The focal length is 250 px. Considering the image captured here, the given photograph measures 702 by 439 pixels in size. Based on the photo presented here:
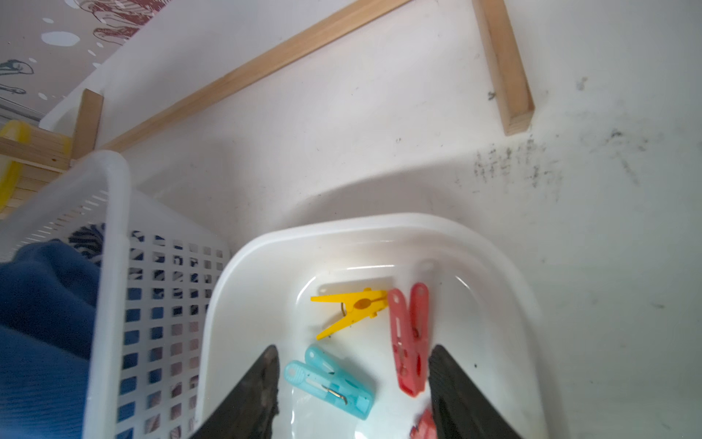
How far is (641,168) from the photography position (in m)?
0.125

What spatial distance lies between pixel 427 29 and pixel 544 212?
0.153m

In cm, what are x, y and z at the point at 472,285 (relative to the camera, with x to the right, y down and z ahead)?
(6.8, 3.6, 13.9)

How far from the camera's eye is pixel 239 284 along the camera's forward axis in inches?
5.65

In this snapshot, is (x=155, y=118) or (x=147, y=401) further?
(x=155, y=118)

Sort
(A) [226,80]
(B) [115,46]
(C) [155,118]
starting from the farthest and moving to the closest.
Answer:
1. (B) [115,46]
2. (C) [155,118]
3. (A) [226,80]

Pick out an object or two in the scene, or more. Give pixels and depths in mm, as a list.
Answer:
- white tray (247, 273): 144 mm

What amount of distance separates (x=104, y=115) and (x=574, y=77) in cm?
63.7

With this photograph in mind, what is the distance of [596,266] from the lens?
12.4 cm

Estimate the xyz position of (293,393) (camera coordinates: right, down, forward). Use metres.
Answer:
(-0.042, 0.118, 0.176)

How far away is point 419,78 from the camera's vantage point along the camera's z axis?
0.187 m

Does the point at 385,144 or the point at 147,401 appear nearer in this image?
the point at 147,401

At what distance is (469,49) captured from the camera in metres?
0.175

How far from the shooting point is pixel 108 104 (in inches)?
16.91

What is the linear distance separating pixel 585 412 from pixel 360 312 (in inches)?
4.52

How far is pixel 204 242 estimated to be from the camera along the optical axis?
19.2 centimetres

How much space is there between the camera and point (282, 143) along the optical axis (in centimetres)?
23.2

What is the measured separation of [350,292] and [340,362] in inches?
1.73
